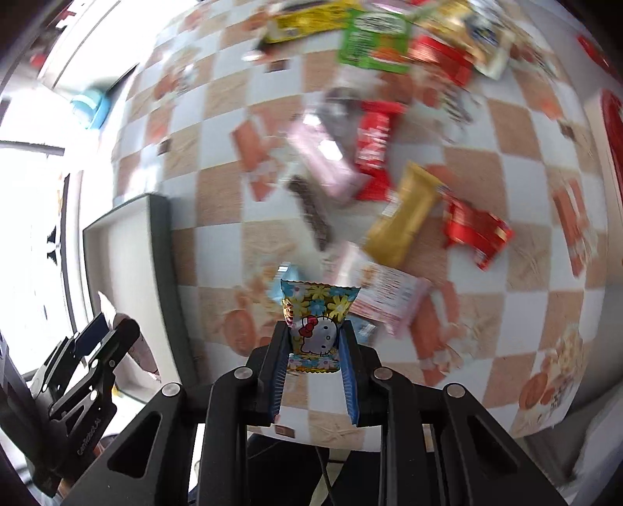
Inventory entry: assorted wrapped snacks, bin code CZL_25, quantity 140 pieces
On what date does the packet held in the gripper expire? The photo doesn't show an expiry date that can be read, so I can't tell.
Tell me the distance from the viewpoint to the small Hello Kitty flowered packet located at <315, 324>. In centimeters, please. 10.5 cm.
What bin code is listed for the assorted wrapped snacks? CZL_25
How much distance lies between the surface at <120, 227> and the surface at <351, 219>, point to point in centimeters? 35.0 cm.
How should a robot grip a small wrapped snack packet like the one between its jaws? Hold it with light, even pressure so the wrapper doesn't burst and the contents aren't crushed.
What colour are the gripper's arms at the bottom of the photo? Black
